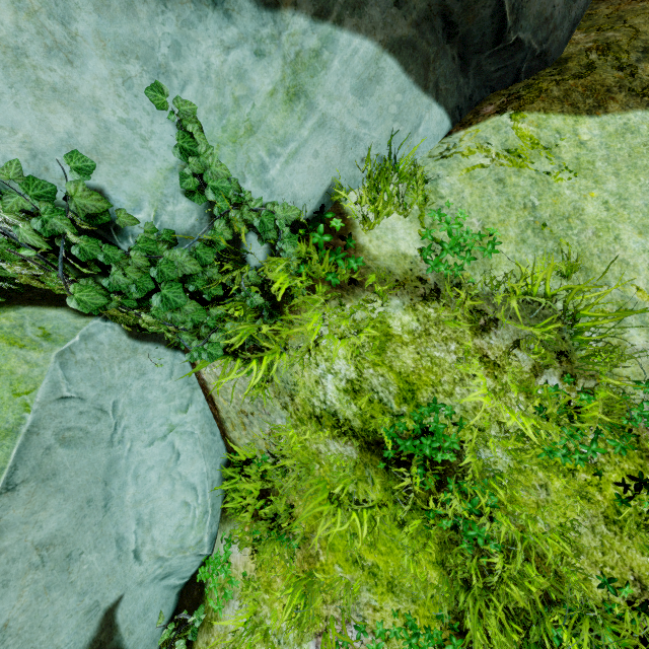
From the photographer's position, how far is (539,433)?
216 cm

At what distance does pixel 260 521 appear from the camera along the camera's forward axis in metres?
2.90

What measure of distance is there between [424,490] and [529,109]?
3.24 m

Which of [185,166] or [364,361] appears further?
[364,361]

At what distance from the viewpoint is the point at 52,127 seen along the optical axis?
1.69m

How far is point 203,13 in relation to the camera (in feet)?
6.46

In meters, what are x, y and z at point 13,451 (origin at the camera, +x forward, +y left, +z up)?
(2.05, 1.96, -0.80)

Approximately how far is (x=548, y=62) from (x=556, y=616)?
13.7ft

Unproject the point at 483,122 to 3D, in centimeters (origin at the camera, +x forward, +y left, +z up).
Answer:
(276, -135, 172)

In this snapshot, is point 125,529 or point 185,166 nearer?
point 185,166

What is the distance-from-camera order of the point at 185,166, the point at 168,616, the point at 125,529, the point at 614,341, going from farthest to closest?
1. the point at 168,616
2. the point at 125,529
3. the point at 614,341
4. the point at 185,166

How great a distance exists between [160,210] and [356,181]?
1.55m

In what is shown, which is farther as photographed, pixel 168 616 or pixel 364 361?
pixel 168 616

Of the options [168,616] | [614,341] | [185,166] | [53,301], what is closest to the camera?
[185,166]

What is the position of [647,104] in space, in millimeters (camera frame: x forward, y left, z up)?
(2584, -2572, 1748)

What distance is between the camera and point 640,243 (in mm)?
2348

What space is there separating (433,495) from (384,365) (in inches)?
43.8

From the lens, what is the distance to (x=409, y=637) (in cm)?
246

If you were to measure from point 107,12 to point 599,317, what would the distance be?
141 inches

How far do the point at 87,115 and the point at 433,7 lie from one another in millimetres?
2408

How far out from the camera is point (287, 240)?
2.44m

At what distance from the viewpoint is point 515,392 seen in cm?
228

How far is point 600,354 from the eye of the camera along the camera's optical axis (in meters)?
2.16
